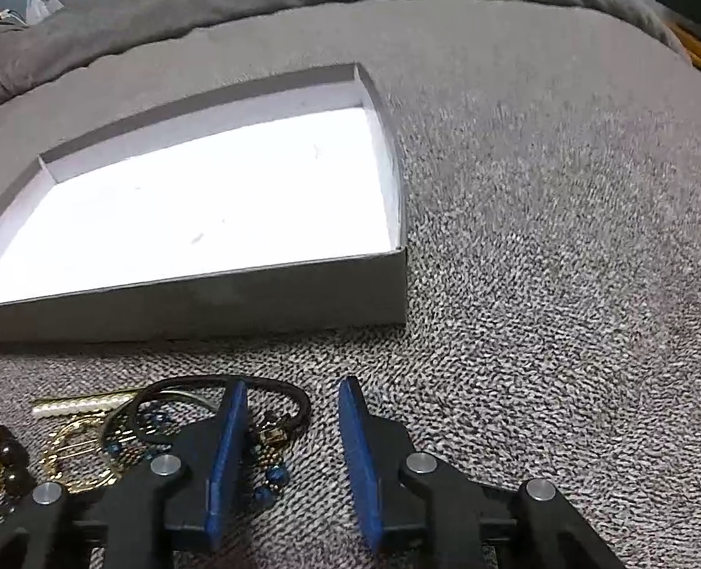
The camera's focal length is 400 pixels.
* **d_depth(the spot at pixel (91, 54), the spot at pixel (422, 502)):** 531 mm
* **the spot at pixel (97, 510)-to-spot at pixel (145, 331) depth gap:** 89 mm
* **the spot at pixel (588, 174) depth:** 193 mm
